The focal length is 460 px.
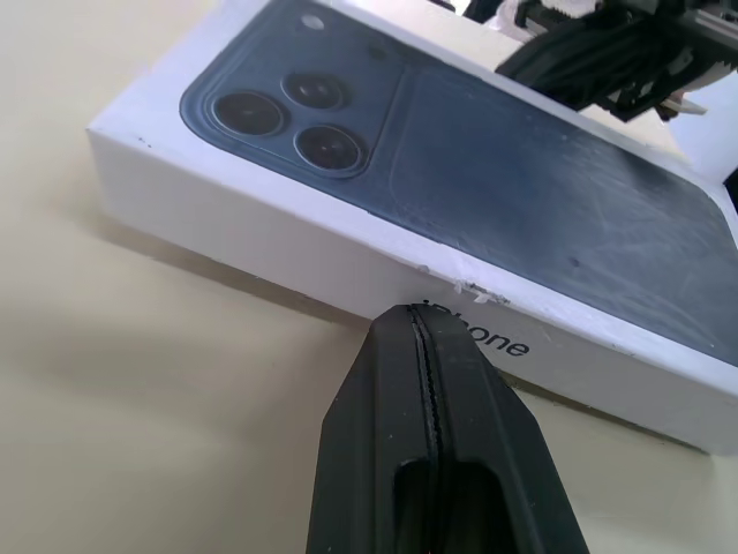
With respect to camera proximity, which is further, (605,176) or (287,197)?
(605,176)

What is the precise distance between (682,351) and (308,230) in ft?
0.28

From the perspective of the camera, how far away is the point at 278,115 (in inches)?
3.97

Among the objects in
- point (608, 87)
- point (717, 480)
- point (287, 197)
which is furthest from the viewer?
point (608, 87)

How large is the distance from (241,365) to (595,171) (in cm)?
11.5

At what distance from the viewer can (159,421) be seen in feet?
0.29

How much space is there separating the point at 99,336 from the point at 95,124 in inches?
1.67

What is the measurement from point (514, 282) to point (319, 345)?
0.05 m

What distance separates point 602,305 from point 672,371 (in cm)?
2.0

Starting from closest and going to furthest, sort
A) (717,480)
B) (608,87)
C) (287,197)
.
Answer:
(287,197)
(717,480)
(608,87)

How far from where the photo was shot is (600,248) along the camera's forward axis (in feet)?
0.37

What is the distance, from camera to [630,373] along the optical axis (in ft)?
0.32

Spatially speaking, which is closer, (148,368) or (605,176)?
(148,368)

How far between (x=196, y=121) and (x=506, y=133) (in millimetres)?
85

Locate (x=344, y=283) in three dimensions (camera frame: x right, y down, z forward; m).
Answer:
(-0.005, 0.001, 0.096)

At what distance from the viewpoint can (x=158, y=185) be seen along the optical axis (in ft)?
0.29

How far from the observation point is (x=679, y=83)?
0.535ft

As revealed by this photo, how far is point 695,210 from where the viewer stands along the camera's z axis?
143 millimetres

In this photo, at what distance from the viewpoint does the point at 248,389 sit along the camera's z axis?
97mm

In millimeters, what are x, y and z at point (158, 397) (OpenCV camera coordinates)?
(-42, 24, 90)

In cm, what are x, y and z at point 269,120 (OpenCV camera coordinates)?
(-2.2, -3.5, 9.9)

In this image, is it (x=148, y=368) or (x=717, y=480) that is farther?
(x=717, y=480)

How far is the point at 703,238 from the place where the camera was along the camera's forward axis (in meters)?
0.13
